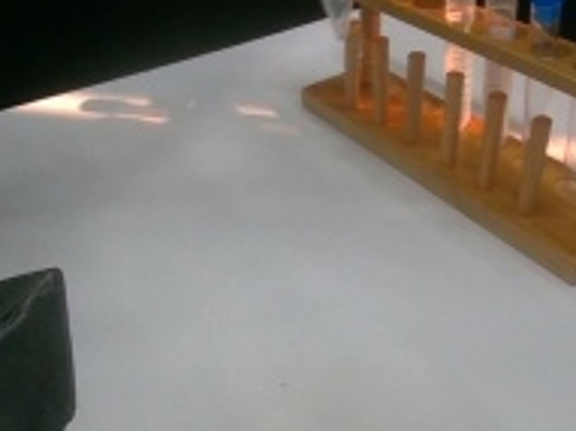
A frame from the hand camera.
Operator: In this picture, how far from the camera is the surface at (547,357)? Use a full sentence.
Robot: Looking through the camera, the surface at (547,357) is about 28.6 cm away.
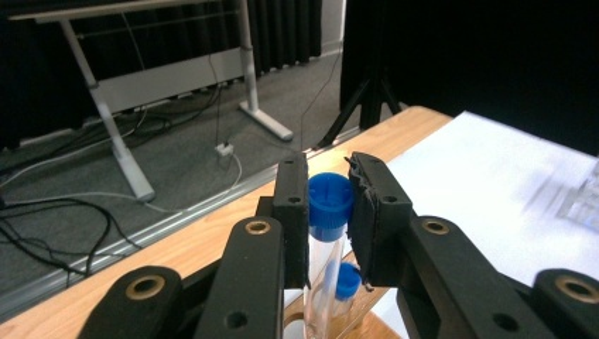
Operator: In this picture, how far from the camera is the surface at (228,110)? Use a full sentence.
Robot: Looking through the camera, the surface at (228,110) is about 192.3 cm away.
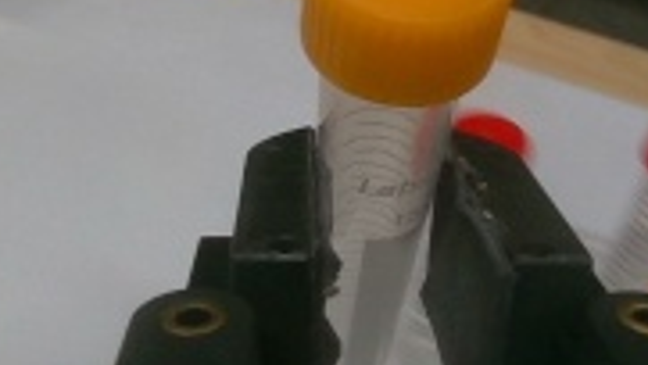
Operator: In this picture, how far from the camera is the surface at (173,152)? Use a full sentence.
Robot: Looking through the camera, the surface at (173,152) is about 34.6 cm away.
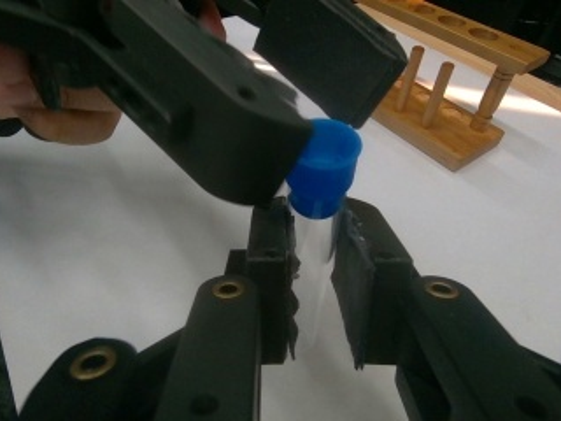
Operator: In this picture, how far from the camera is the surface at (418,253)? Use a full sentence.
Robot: Looking through the camera, the surface at (418,253) is about 25.6 cm away.
